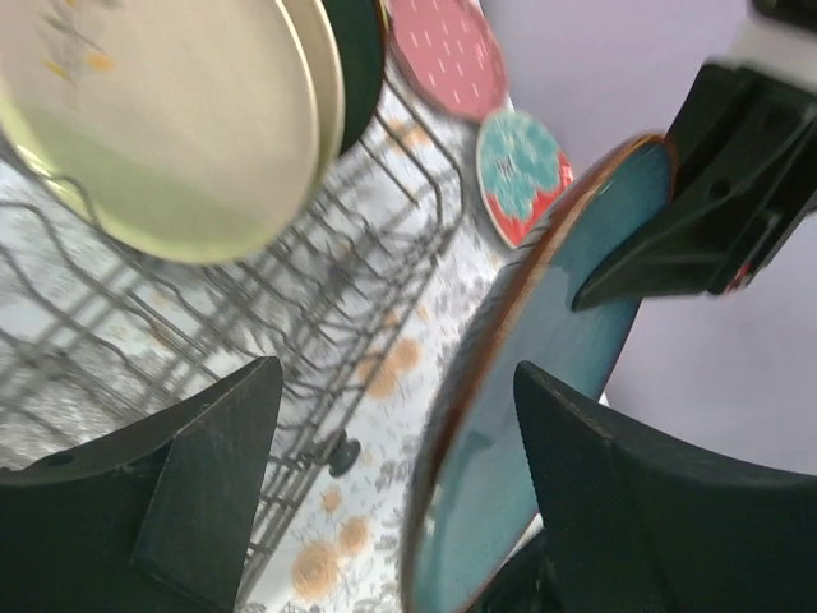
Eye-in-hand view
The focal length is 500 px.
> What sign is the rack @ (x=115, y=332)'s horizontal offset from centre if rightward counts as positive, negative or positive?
negative
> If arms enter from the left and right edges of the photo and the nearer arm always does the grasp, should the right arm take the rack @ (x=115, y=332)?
no
